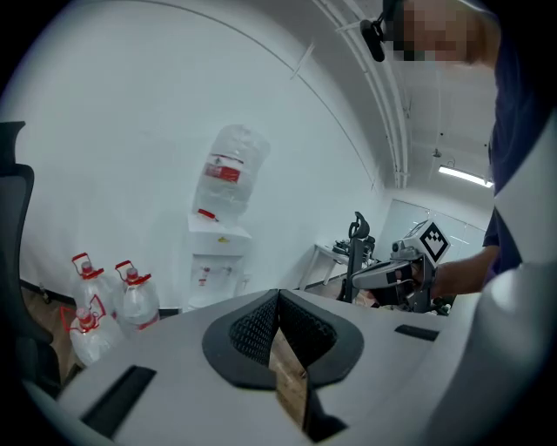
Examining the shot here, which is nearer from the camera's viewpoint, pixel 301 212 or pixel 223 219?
pixel 223 219

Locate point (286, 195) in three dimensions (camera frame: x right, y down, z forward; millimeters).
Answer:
(73, -232, 1035)

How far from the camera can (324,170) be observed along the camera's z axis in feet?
3.961

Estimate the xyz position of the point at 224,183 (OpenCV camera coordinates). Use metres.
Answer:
(-0.218, -0.168, 0.501)

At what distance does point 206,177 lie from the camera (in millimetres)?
492

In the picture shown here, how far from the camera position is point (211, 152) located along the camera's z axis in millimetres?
486

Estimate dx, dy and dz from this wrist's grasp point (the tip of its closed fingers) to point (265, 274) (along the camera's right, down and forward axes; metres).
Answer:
(-0.125, 0.415, 1.061)

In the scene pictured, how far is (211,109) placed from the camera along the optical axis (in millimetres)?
523

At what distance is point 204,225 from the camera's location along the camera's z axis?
507 mm

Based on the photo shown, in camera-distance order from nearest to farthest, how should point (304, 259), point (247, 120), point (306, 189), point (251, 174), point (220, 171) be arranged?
point (220, 171), point (251, 174), point (247, 120), point (306, 189), point (304, 259)

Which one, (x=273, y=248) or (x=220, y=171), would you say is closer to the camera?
(x=220, y=171)

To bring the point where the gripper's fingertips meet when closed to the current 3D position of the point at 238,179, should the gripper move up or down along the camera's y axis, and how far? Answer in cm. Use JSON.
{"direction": "up", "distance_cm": 24.0}

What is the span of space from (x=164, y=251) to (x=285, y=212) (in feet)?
2.926

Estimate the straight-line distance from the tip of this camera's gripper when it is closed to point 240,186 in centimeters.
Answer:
51.0

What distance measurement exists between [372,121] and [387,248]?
2.811m

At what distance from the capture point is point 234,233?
565mm

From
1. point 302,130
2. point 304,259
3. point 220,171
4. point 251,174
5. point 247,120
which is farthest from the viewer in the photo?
point 304,259

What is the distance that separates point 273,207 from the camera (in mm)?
996

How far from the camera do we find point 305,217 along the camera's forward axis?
1250 mm

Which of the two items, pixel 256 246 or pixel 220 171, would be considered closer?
pixel 220 171

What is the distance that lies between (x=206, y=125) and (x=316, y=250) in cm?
155.0

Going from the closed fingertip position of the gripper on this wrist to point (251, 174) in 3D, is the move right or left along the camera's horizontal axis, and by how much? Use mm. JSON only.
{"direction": "left", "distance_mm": 128}

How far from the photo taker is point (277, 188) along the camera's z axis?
3.159ft

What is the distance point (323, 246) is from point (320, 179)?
765mm

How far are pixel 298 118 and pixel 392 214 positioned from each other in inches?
132.28

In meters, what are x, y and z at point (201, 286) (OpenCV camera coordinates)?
(-0.372, 0.302, 0.555)

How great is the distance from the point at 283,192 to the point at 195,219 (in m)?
0.673
